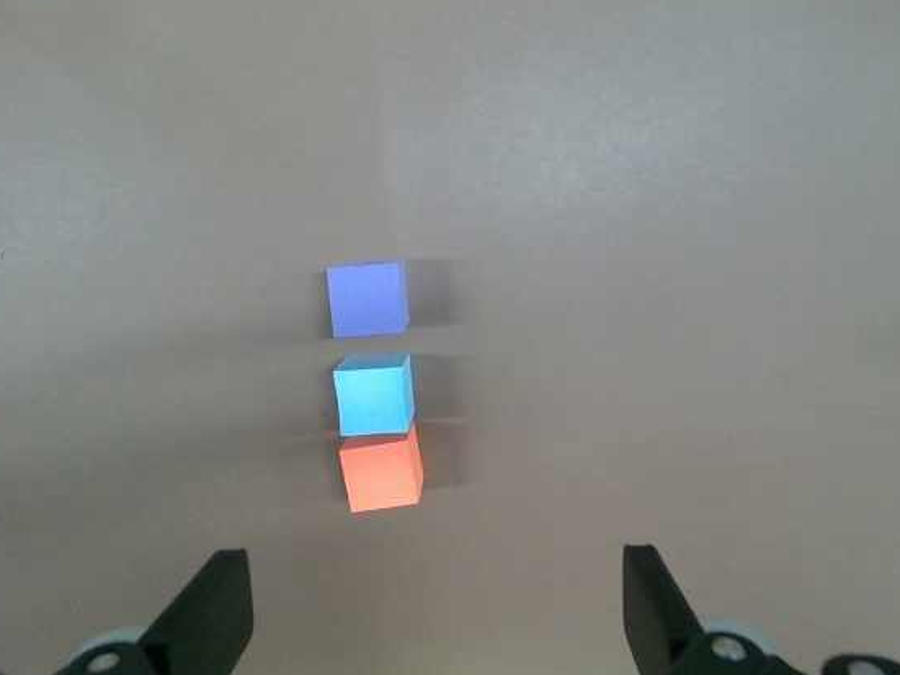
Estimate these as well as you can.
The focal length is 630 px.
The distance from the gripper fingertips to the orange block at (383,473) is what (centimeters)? 41.1 cm.
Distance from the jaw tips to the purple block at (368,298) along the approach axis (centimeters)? 37.8 cm.
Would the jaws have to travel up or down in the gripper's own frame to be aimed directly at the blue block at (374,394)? Down.
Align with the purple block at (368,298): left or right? Left.
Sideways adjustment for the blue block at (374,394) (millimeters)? 76 mm left.
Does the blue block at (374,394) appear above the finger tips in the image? Yes.
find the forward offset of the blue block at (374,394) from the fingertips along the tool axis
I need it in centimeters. 38.4 cm.
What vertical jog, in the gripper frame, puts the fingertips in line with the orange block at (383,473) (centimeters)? 11.5 cm down.
